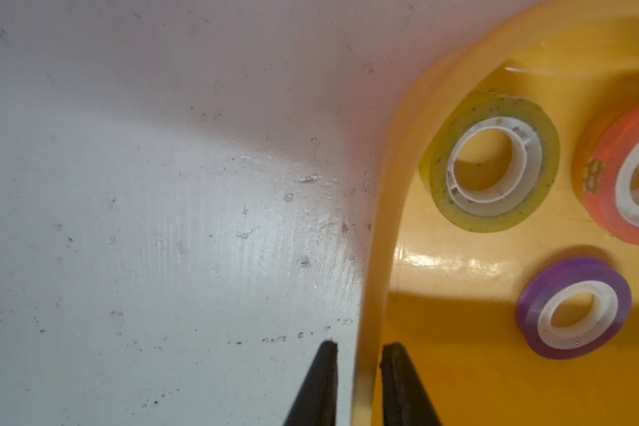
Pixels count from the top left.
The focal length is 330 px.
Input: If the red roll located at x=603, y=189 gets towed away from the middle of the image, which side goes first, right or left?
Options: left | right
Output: right
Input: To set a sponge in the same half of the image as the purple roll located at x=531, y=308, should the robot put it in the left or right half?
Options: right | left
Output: right
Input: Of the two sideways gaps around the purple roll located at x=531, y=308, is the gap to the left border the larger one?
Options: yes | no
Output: yes
